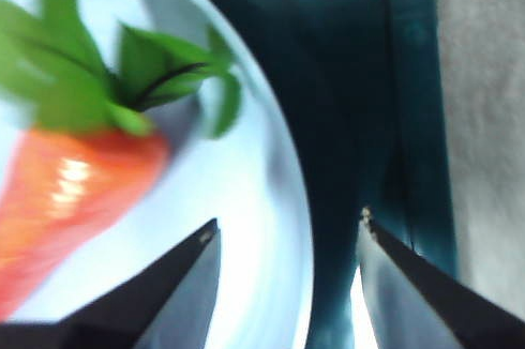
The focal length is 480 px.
What vertical correction in the tool frame aligns the tool tip with the carrot at <90, 155>?
=> Roughly 0.017 metres up.
With depth held fixed, what translation aligns the gripper with the plate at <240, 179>?
=> It needs 0.018 metres left and 0.000 metres up.
How far ahead along the tool axis is the carrot at <90, 155> from the TCP?
=> Approximately 0.025 metres.
